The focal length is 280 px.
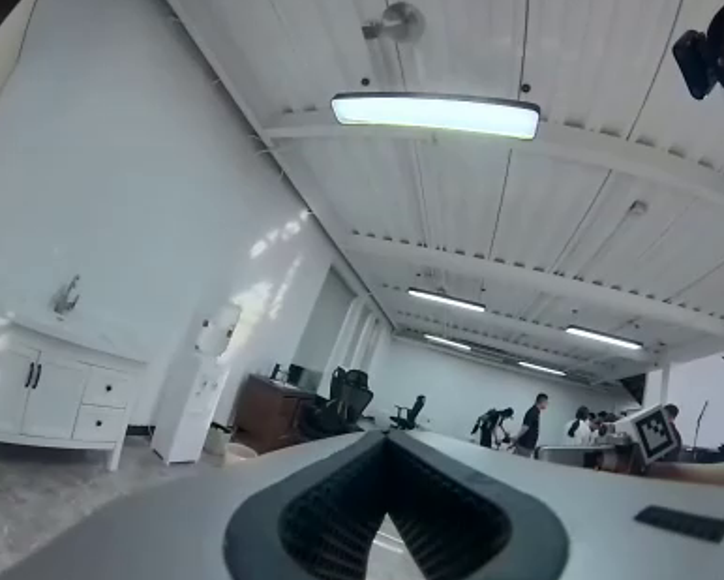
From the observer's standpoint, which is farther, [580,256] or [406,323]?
[406,323]

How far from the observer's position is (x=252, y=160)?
2471mm

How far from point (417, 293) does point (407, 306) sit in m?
1.016

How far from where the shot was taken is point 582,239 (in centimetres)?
223.7

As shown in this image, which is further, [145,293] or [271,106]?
[271,106]

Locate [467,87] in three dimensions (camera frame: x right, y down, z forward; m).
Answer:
(0.644, -1.280, 1.484)

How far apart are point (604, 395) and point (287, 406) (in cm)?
601.1

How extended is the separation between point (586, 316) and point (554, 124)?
11.004ft

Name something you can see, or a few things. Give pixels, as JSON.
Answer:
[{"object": "cabinet", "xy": [47, 391]}]

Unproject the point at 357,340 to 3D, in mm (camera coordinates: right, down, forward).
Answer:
(-93, 950, 5250)

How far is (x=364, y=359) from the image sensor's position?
5269 millimetres

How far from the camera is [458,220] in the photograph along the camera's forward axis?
9.265ft

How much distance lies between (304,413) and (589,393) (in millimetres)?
5472

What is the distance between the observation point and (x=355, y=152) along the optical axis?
2455 millimetres

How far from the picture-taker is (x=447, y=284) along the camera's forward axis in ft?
14.403

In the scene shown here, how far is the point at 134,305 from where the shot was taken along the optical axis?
5.847ft

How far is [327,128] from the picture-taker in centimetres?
200.0

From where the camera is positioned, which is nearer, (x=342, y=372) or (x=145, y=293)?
(x=145, y=293)
